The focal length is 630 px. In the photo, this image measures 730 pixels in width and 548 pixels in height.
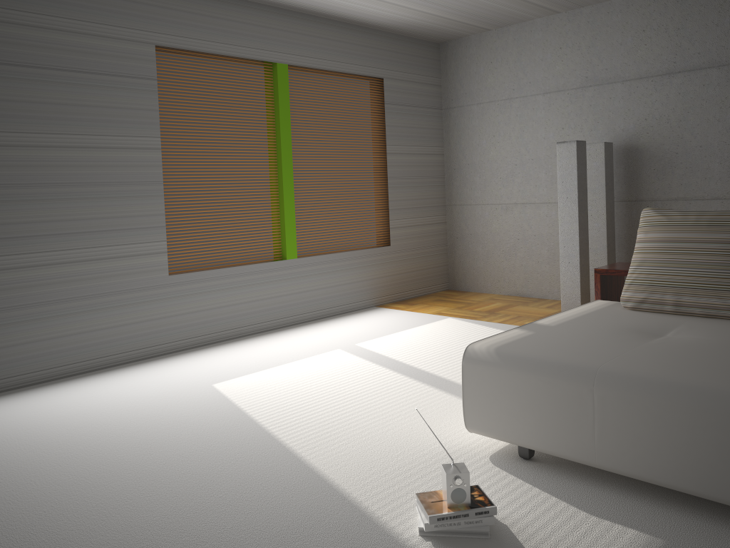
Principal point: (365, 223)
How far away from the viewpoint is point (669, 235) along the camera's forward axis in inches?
148

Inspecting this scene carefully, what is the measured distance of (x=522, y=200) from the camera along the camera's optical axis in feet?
23.9

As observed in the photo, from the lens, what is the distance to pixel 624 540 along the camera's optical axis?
89.5 inches

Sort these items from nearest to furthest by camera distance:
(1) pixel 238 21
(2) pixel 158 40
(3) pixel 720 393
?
(3) pixel 720 393, (2) pixel 158 40, (1) pixel 238 21

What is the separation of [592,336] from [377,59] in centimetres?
478

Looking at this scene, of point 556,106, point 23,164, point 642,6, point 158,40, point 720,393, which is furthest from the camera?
point 556,106

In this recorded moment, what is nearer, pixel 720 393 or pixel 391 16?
pixel 720 393

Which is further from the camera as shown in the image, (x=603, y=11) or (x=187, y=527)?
(x=603, y=11)

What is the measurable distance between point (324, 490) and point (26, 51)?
3764 mm

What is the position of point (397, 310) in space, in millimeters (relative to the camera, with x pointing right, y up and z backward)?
(355, -945, -6891)

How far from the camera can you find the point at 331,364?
478cm

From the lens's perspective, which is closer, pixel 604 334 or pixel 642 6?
pixel 604 334

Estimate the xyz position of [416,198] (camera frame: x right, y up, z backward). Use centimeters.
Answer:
(63, 30, -766)

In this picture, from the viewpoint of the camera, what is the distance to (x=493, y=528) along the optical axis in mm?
2392

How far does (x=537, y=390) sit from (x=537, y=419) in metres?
0.13

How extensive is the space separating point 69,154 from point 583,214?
4.45 m

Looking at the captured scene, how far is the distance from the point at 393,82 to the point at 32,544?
5943 millimetres

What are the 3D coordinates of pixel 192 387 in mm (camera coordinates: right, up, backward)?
(-1191, -1135, -4360)

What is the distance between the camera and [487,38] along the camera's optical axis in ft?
24.5

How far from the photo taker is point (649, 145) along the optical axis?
6.26 meters

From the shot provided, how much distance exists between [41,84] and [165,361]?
2316 mm

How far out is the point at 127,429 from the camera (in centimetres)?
361

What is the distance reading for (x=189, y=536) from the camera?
243 centimetres
